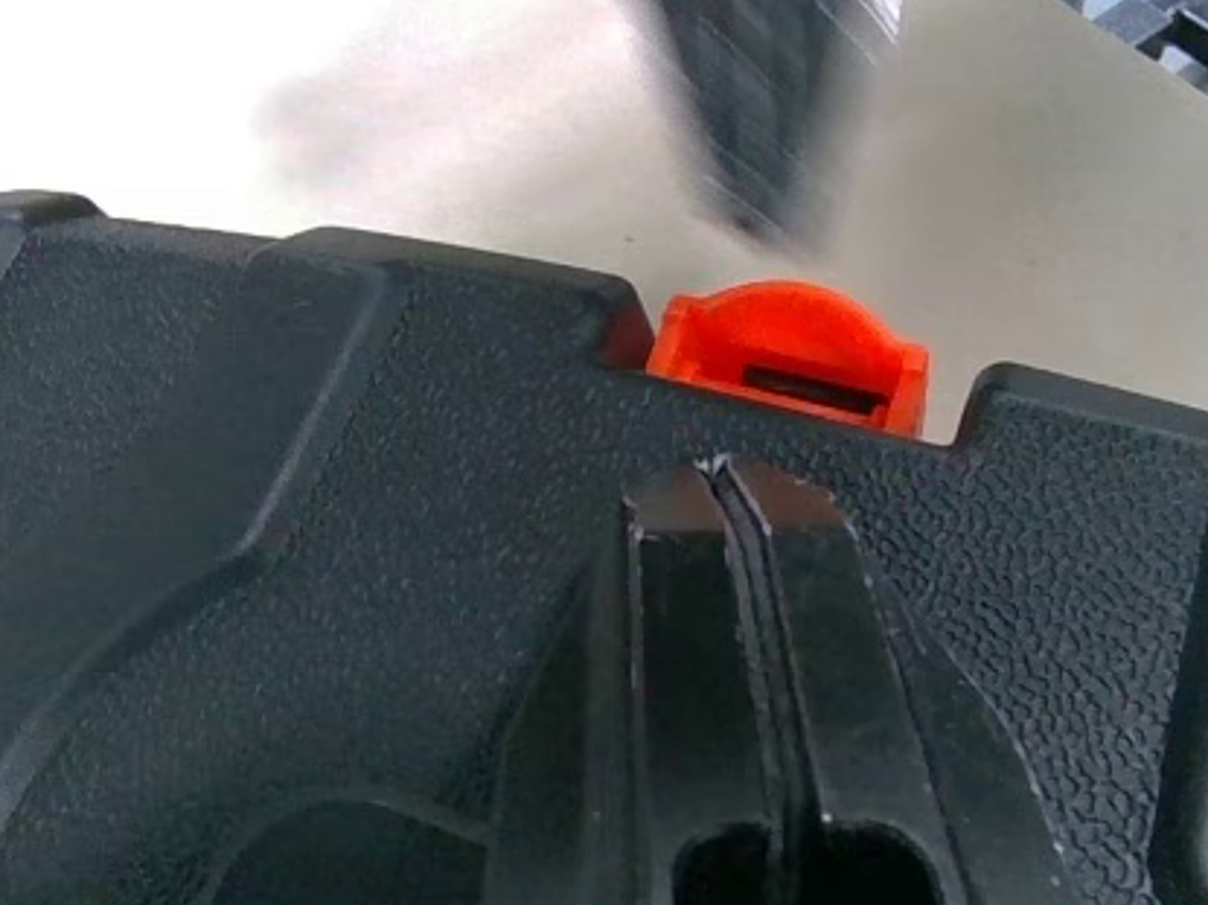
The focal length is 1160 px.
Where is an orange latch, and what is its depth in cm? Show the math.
Pixel: (790, 344)
Edges: (669, 314), (926, 377)
Span in the image = sqrt((926 - 669)^2 + (377 - 314)^2) = 265 px
Actual span: about 2.9 cm
Depth = focal length * actual span / span in the image = 1160 * 2.9 / 265 = 12.7 cm
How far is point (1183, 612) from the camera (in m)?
0.093
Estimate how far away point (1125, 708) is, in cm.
9.0
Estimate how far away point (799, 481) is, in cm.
10.4
